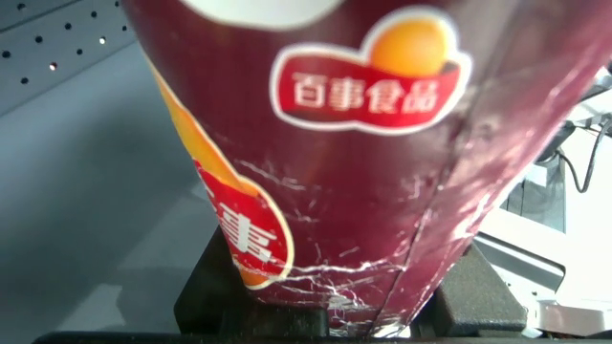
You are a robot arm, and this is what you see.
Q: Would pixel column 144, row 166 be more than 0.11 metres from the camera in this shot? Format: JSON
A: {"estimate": true}
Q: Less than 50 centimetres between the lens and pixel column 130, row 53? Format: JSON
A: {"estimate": true}
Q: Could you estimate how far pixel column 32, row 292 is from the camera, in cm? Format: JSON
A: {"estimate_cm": 16.6}
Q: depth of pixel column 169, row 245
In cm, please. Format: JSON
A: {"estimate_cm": 19.8}
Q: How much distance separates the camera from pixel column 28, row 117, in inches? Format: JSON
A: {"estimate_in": 9.1}
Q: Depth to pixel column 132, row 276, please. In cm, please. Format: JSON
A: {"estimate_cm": 18.2}
